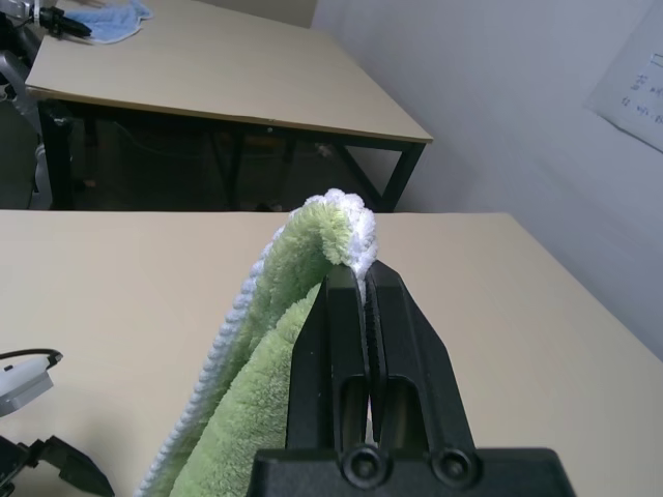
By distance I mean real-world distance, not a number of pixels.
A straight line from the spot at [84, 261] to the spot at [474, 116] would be 138.8 centimetres long.
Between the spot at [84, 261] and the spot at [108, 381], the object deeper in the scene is the spot at [84, 261].
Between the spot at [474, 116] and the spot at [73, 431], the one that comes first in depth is the spot at [73, 431].
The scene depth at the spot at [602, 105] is 112.5 centimetres.
